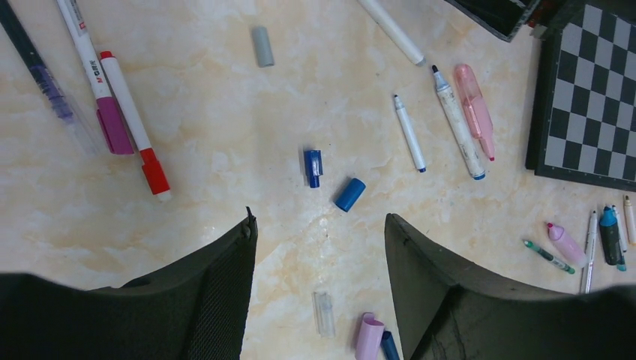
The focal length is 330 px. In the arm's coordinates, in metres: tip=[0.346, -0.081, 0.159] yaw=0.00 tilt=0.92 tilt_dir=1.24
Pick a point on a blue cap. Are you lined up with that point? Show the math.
Blue cap: pixel (356, 187)
Going straight down, the gripper lands at: (258, 199)
Offset right in the image ~ 0.089 m
Offset up in the image ~ 0.010 m
Image right, in the arm's axes = (cos(yaw), sin(yaw)) = (cos(0.00), sin(0.00)) = (1.000, 0.000)
Image up, in the arm's axes = (-sin(yaw), cos(yaw)) = (0.000, 1.000)
Move = offset right * image right + offset up * image up = 0.089 * (1.000, 0.000) + 0.010 * (0.000, 1.000) = (0.089, 0.010) m
New position = tip + move = (0.346, -0.081) + (0.089, 0.010) = (0.435, -0.071) m
Length of the move = sqrt(0.089**2 + 0.010**2) = 0.090 m
Lined up (within 0.02 m)? 0.090 >= 0.02, so no
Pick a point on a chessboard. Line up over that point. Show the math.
Chessboard: pixel (581, 144)
Going straight down, the gripper lands at: (258, 199)
Offset right in the image ~ 0.423 m
Offset up in the image ~ 0.062 m
Image right, in the arm's axes = (cos(yaw), sin(yaw)) = (cos(0.00), sin(0.00)) = (1.000, 0.000)
Image up, in the arm's axes = (-sin(yaw), cos(yaw)) = (0.000, 1.000)
Move = offset right * image right + offset up * image up = 0.423 * (1.000, 0.000) + 0.062 * (0.000, 1.000) = (0.423, 0.062) m
New position = tip + move = (0.346, -0.081) + (0.423, 0.062) = (0.769, -0.019) m
Length of the move = sqrt(0.423**2 + 0.062**2) = 0.428 m
Lined up to begin with (within 0.02 m)? 0.428 >= 0.02, so no
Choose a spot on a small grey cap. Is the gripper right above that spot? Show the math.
Small grey cap: pixel (259, 31)
Going straight down, the gripper lands at: (258, 199)
Offset right in the image ~ -0.003 m
Offset up in the image ~ 0.138 m
Image right, in the arm's axes = (cos(yaw), sin(yaw)) = (cos(0.00), sin(0.00)) = (1.000, 0.000)
Image up, in the arm's axes = (-sin(yaw), cos(yaw)) = (0.000, 1.000)
Move = offset right * image right + offset up * image up = -0.003 * (1.000, 0.000) + 0.138 * (0.000, 1.000) = (-0.003, 0.138) m
New position = tip + move = (0.346, -0.081) + (-0.003, 0.138) = (0.343, 0.057) m
Length of the move = sqrt((-0.003)**2 + 0.138**2) = 0.138 m
Lined up (within 0.02 m)? 0.138 >= 0.02, so no
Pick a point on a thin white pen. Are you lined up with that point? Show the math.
Thin white pen: pixel (405, 120)
Going straight down, the gripper lands at: (258, 199)
Offset right in the image ~ 0.146 m
Offset up in the image ~ 0.076 m
Image right, in the arm's axes = (cos(yaw), sin(yaw)) = (cos(0.00), sin(0.00)) = (1.000, 0.000)
Image up, in the arm's axes = (-sin(yaw), cos(yaw)) = (0.000, 1.000)
Move = offset right * image right + offset up * image up = 0.146 * (1.000, 0.000) + 0.076 * (0.000, 1.000) = (0.146, 0.076) m
New position = tip + move = (0.346, -0.081) + (0.146, 0.076) = (0.492, -0.005) m
Length of the move = sqrt(0.146**2 + 0.076**2) = 0.165 m
Lined up (within 0.02 m)? 0.165 >= 0.02, so no
